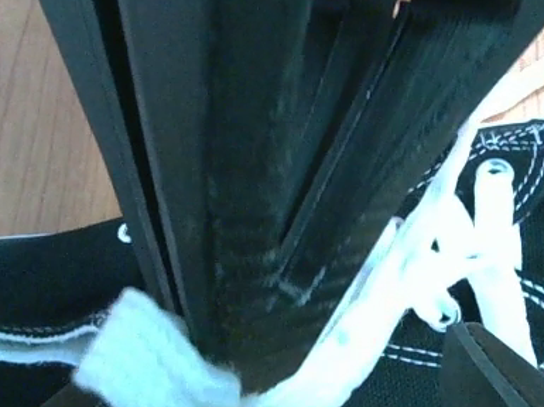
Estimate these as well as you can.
1. distance from camera to the spot at x=112, y=17?
That's 60 millimetres.
2. Report the depth value at the spot at x=536, y=209.
About 138 millimetres from the camera.
3. Now determine: the spot at x=539, y=218 or the spot at x=536, y=380, which is farther from the camera?
Farther: the spot at x=539, y=218
4. Depth estimate for the spot at x=48, y=257, please.
Its depth is about 160 millimetres.
